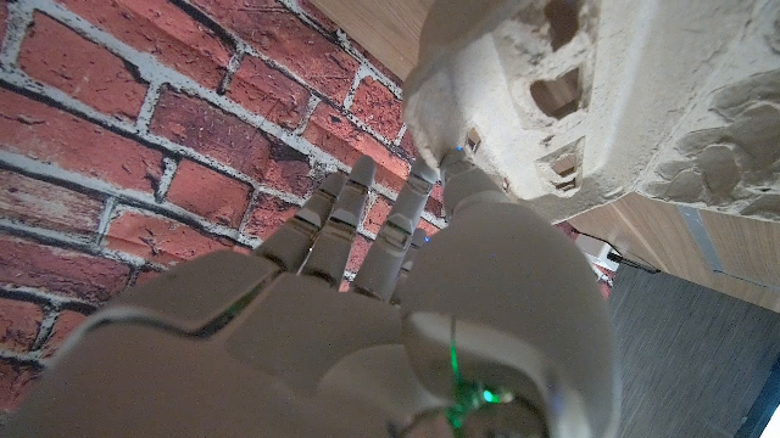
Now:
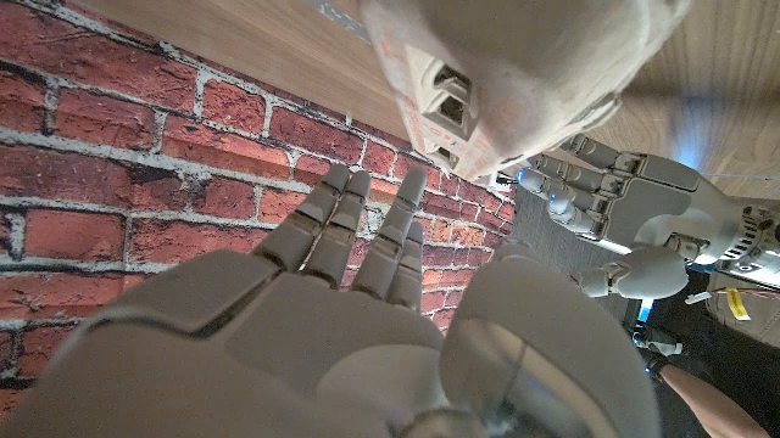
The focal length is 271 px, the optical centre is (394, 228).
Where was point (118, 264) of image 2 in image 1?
[233, 232]
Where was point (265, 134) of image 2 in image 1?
[396, 142]
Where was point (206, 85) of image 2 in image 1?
[362, 81]
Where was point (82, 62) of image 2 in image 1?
[269, 34]
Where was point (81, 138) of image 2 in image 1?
[244, 103]
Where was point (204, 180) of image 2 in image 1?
[329, 172]
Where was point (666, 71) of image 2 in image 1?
out of view
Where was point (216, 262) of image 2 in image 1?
on the gripper
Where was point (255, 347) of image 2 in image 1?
on the gripper
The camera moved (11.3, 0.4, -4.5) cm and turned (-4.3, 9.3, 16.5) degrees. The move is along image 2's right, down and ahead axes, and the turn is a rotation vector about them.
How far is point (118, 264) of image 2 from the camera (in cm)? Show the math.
Match in image 1: (233, 232)
Lens distortion: small
Corrected for the turn = (233, 232) rotated by (4.3, -9.3, -16.5) degrees = (174, 269)
Disparity in x = 174 − 118 = 56 px
Pixels from centre = 174 − 394 = -220 px
Depth = (focal length × move right − pixels from centre × move ahead) / disparity = (271 × 11.3 − (-220) × (-4.5)) / 56 = (3062.3 − 990) / 56 = 2072.3 / 56 = 37.0 cm
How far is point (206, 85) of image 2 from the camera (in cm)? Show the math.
Match in image 1: (362, 81)
Lens distortion: small, but non-square pixels can throw off triangulation
Depth by eye ≈ 39.4 cm
